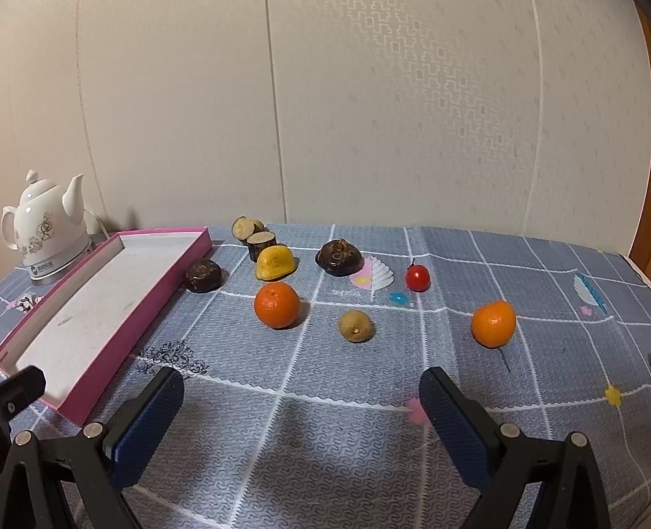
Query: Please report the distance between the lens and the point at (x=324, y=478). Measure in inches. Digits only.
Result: 5.4
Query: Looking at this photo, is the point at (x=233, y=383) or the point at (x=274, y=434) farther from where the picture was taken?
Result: point at (x=233, y=383)
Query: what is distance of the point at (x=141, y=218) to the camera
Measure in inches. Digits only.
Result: 18.6
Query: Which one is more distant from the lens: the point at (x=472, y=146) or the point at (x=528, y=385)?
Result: point at (x=472, y=146)
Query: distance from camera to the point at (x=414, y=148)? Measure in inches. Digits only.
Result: 14.6
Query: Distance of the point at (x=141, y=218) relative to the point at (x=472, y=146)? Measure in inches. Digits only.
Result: 23.0
